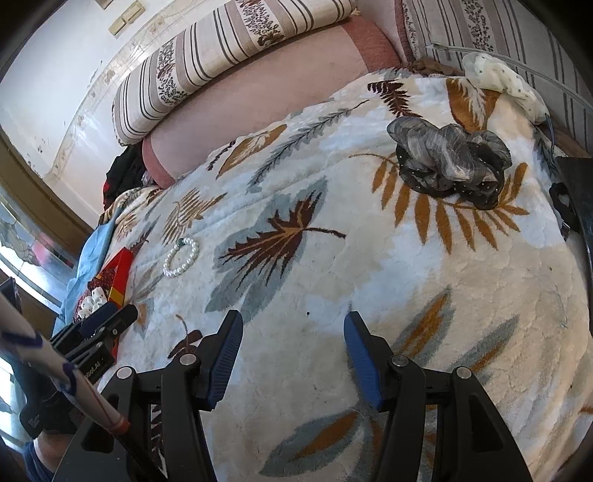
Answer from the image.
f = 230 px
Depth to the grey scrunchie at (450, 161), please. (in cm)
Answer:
It's about 10.0 centimeters away.
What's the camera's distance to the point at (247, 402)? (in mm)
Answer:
Close to 132 millimeters.
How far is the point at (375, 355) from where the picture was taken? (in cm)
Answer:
Depth: 8.0 centimeters.
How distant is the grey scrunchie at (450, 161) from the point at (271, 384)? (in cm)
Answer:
Around 17.8 centimeters, point to point.
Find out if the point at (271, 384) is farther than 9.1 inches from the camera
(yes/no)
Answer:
no
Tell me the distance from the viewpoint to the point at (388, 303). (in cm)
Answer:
13.0 centimeters, roughly.
